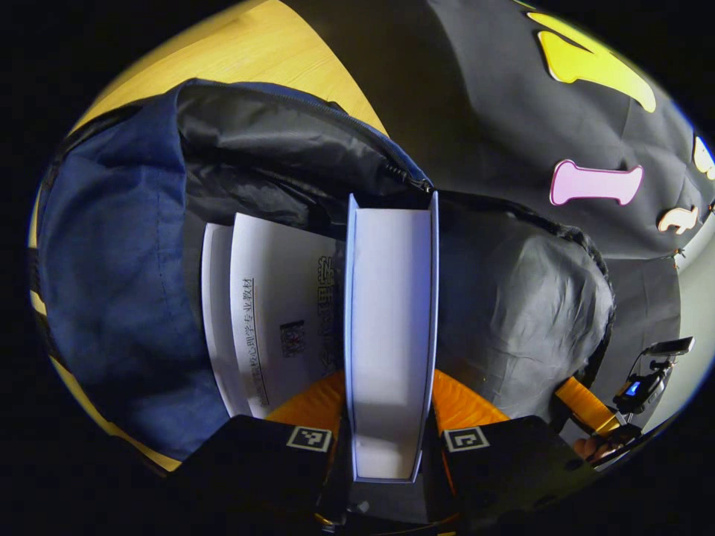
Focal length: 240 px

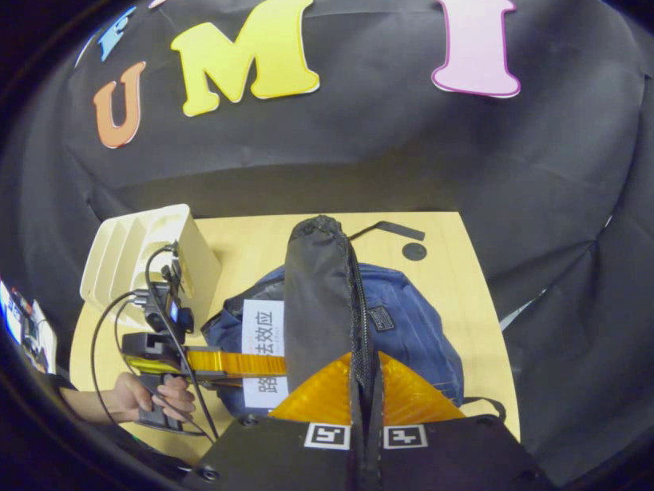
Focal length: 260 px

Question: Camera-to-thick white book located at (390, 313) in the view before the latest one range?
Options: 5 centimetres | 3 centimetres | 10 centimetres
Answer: 10 centimetres

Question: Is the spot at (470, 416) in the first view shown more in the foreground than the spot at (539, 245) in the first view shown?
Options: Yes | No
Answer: Yes

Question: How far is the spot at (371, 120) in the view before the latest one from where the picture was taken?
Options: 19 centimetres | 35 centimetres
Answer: 35 centimetres

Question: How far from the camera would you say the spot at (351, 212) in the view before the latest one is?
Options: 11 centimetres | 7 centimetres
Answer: 11 centimetres

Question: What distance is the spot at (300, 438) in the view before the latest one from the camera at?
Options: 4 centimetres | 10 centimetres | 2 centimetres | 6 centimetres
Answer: 6 centimetres

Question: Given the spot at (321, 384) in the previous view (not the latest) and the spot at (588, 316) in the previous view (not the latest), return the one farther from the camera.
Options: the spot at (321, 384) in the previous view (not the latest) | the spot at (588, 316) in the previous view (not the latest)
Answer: the spot at (588, 316) in the previous view (not the latest)

